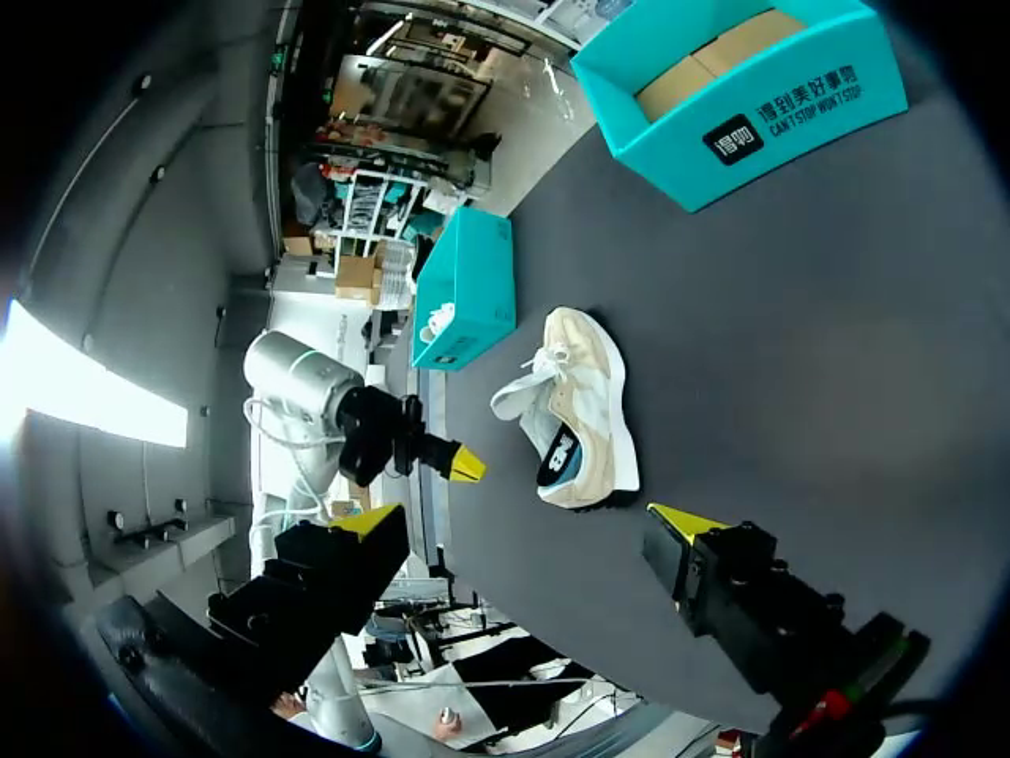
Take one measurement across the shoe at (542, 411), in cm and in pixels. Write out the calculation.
True size ~ 16.1 cm
Opposite edges: (499, 417), (621, 401)
Size in the image = sqrt((621 - 499)**2 + (417 - 401)**2) = 123 px
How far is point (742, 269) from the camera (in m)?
0.284
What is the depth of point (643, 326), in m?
0.407
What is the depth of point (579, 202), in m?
0.524
